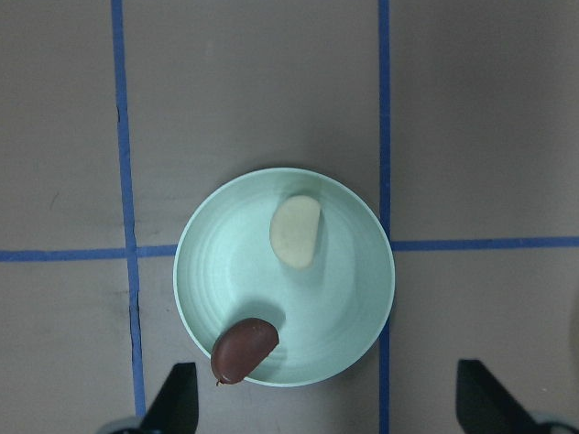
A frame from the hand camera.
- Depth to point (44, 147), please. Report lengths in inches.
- ~15.6 inches
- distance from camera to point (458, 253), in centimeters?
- ~40.6 centimeters
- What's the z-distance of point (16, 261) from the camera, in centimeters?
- ~40.8 centimeters
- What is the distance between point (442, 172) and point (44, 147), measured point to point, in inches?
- ~14.7 inches
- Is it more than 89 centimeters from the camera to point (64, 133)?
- No
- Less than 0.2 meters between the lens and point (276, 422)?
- No
